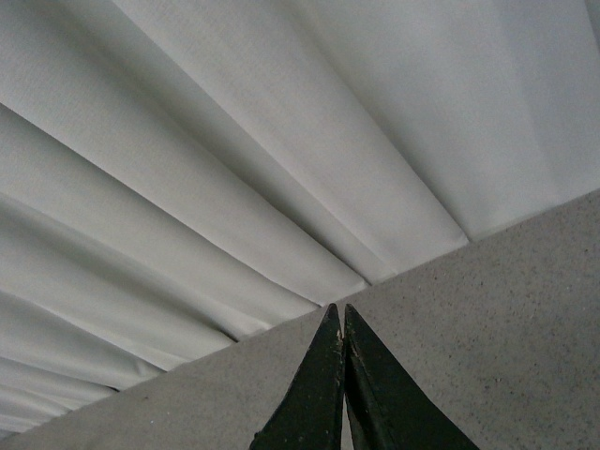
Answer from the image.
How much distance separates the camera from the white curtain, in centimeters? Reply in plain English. It's roughly 34.7 centimeters from the lens.
